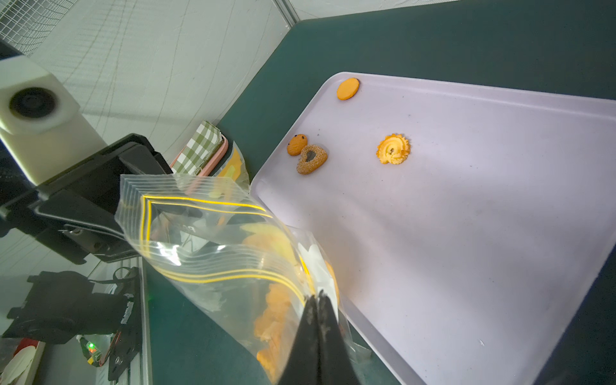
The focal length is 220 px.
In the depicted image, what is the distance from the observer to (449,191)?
0.22m

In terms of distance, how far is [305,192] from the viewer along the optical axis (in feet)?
1.07

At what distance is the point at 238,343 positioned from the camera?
10.65 inches

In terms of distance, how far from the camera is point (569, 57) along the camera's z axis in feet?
0.73

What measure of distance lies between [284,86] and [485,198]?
0.47m

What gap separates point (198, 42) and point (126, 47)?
163mm

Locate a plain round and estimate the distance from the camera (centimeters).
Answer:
(348, 89), 37.9 centimeters

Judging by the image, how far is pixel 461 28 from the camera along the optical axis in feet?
1.04

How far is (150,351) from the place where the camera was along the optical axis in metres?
0.35

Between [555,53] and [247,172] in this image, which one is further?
[247,172]

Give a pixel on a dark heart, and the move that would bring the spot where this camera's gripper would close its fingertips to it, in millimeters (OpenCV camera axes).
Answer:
[309, 158], offset (-10, -95, 252)

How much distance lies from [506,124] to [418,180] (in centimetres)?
10.0

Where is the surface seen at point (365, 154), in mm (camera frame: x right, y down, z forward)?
(70, -43, 300)

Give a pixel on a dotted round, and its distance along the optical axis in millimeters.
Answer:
[297, 143], 381 millimeters

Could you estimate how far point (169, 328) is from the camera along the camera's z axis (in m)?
0.35

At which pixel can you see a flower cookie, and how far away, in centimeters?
(392,149), 27.6 centimeters

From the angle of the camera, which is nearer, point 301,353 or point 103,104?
point 301,353

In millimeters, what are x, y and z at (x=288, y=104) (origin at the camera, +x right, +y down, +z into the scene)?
(-60, -173, 481)

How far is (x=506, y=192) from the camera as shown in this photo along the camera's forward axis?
0.20m

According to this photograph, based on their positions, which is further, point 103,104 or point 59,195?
point 103,104

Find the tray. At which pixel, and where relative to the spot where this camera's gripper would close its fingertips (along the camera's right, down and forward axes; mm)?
(500, 233), offset (158, -14, 90)

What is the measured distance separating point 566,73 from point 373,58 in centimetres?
25.6
